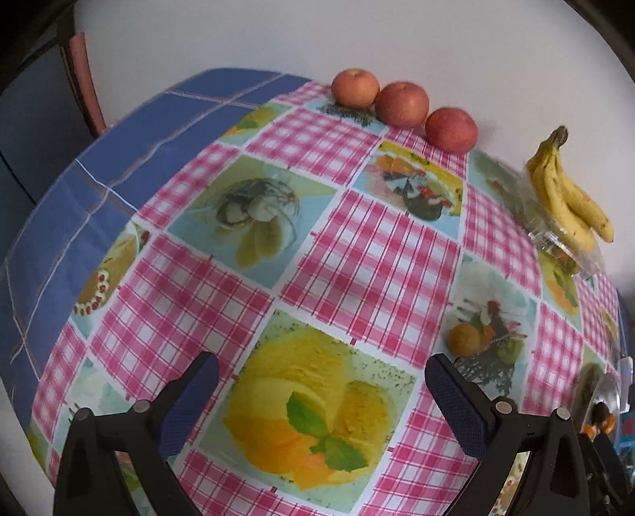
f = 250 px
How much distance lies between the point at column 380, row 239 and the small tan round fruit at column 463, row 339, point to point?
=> 10.6 centimetres
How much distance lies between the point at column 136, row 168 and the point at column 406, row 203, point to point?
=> 31.2 centimetres
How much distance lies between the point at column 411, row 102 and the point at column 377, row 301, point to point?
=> 27.3 centimetres
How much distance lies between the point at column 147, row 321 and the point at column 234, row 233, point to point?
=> 10.1 centimetres
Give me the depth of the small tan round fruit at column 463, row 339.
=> 15.2 centimetres
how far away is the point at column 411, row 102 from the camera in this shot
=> 26.9 centimetres
